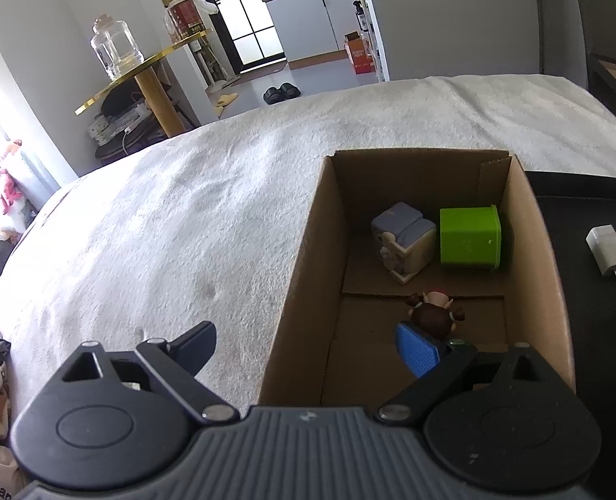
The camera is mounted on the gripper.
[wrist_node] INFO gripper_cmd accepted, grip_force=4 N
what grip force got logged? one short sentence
The logged grip force was 4 N.
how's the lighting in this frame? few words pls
Bright, fairly even indoor light
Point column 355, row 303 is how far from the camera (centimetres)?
I'd say 23.5 centimetres.
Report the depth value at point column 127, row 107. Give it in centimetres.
That's 121.2 centimetres.
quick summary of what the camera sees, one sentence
A gripper is over an open cardboard box holding a few small objects, on a table partly covered with a white cloth, with a room in the background.
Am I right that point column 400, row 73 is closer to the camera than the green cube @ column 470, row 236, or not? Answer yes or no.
no
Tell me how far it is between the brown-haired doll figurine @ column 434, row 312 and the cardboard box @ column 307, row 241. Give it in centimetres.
Roughly 9.8 centimetres in a straight line.
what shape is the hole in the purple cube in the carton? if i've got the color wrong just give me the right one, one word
Green
